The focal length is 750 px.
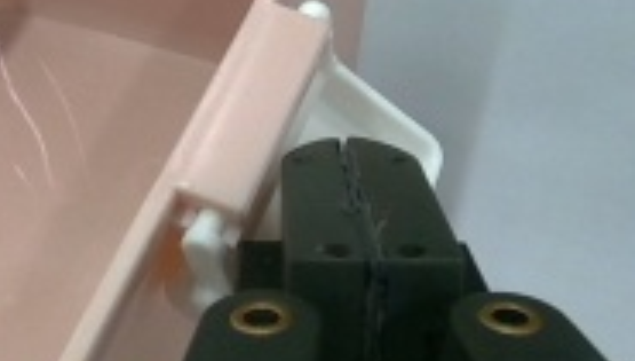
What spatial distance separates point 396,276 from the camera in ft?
0.27

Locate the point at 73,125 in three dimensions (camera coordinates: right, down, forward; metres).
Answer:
(-0.082, -0.018, 0.248)

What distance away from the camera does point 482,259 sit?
0.737 ft

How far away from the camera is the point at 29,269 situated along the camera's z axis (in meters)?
0.22

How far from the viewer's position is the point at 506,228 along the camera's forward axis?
0.758 ft

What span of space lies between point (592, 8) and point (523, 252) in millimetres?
109

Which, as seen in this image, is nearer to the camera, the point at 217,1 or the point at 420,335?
the point at 420,335

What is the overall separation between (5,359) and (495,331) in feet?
0.56

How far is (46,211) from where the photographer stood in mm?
230

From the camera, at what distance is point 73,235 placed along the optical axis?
0.739 feet

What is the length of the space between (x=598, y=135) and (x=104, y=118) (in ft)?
0.54

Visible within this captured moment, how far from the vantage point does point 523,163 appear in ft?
0.80

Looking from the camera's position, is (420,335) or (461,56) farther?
(461,56)

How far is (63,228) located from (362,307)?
16.6cm

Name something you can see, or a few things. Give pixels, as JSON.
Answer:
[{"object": "white latch", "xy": [393, 125]}]

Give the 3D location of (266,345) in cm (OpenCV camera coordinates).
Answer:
(-0.5, 1.6, 7.2)

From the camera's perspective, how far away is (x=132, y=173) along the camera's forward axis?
0.24m

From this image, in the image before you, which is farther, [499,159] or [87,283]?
[499,159]
